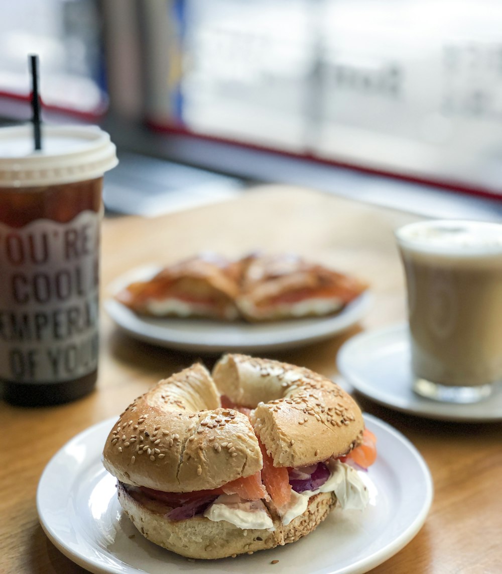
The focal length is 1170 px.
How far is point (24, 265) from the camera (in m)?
0.652
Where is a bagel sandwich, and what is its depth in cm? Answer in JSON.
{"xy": [238, 456], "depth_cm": 51.1}
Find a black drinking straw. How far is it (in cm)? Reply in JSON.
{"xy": [35, 100], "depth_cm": 65.2}
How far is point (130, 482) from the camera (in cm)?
53.0
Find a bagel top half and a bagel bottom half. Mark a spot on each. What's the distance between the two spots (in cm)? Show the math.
Bagel top half: at (227, 437), depth ≈ 51.7 cm
Bagel bottom half: at (219, 531), depth ≈ 51.2 cm
Offset across the image ≈ 4.0 cm
Depth offset = 51.7 - 51.2 = 0.5 cm
Total distance = √(offset across the image² + depth offset²) = √(4.0² + 0.5²) = 4.0 cm
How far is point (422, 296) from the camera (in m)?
0.696
